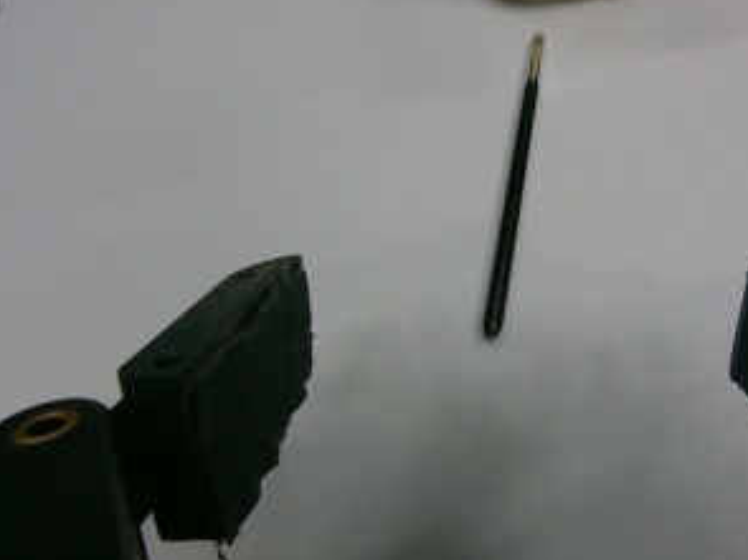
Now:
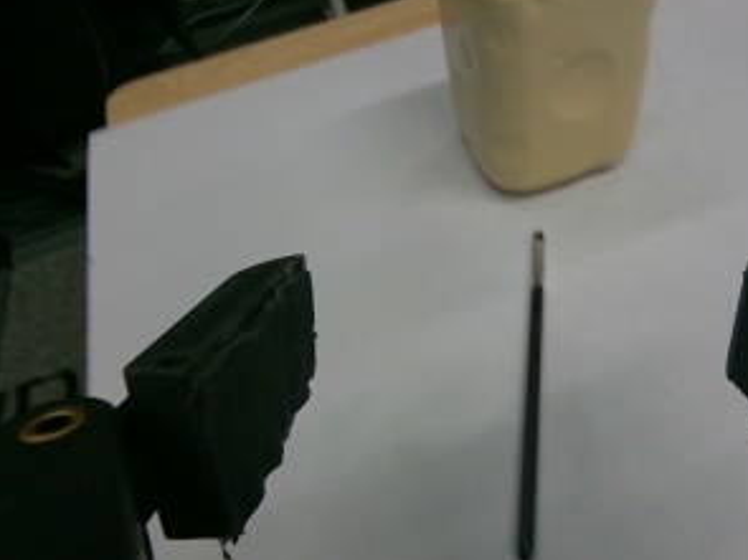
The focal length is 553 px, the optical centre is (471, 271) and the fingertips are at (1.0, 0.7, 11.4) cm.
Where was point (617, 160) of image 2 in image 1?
out of view
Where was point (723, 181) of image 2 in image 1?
[746, 20]
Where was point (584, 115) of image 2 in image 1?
out of view
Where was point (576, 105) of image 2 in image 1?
out of view
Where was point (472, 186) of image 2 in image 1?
out of view
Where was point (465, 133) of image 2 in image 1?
out of view
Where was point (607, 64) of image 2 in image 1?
out of view
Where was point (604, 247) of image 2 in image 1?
[610, 59]
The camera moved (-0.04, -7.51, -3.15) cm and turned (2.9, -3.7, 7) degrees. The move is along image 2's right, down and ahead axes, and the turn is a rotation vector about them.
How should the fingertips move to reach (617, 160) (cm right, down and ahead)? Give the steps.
Match in image 1: out of view, so can't triangulate
Depth by eye ≈ 29.4 cm
Right of the camera = (x − centre x) × depth ÷ focal length = (617 − 471) × 29.4 ÷ 553 = 7.8 cm
Down from the camera = (y − centre y) × depth ÷ focal length = (160 − 271) × 29.4 ÷ 553 = -5.9 cm
Offset = (right, down, depth) − fingertips = (7.8, -5.9, 29.4) − (1.0, 0.7, 11.4) = (6.8, -6.6, 18.0) cm
Is that point where the fingertips would close? no
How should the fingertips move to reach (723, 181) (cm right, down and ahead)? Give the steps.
Match in image 1: (746, 20)
Lens distortion: small
Corrected for the turn = (746, 20) rotated by (-2.9, 3.7, -7) degrees = (753, 12)
Parallax in y = 12 − 181 = -169 px
Pixels from centre = 12 − 271 = -259 px
Depth = (focal length × move down − pixels from centre × move ahead) ÷ parallax = (553 × (-7.51) − (-259) × (-3.15)) ÷ (-169) = (-4153.03 − 815.85) ÷ (-169) = -4968.88 ÷ (-169) = 29.4 cm
Right of the camera ≈ 13.5 cm
Down from the camera ≈ -4.9 cm
Offset = (right, down, depth) − fingertips = (13.5, -4.9, 29.4) − (1.0, 0.7, 11.4) = (12.5, -5.6, 18.0) cm
Is that point where the fingertips would close? no
